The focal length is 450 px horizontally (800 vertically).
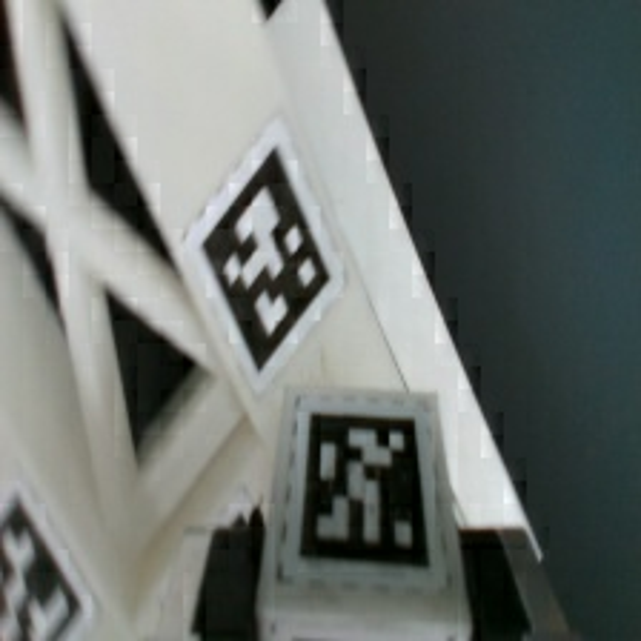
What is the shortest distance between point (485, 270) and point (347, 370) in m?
0.12

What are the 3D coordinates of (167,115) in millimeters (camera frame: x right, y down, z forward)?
(-35, -25, 102)

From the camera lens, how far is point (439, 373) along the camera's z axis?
183mm

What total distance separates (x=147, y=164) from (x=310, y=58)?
75 millimetres

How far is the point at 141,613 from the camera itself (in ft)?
0.39

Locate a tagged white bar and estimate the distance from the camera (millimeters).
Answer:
(264,258), 108 millimeters

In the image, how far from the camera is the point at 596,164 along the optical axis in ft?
0.68

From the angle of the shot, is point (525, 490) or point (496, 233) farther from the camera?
point (525, 490)

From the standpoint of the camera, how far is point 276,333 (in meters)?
0.11

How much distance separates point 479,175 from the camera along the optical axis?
0.20 meters

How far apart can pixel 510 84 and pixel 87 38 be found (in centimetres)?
16.5

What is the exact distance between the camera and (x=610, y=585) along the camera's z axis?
0.24m

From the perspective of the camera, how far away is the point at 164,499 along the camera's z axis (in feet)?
0.41

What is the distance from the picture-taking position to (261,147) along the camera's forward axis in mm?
104

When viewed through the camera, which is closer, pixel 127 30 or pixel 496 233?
pixel 127 30

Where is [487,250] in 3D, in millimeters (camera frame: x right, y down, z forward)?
(75, -17, 207)

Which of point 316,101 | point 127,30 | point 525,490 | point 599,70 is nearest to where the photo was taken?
point 127,30

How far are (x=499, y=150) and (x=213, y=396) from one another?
0.14 metres
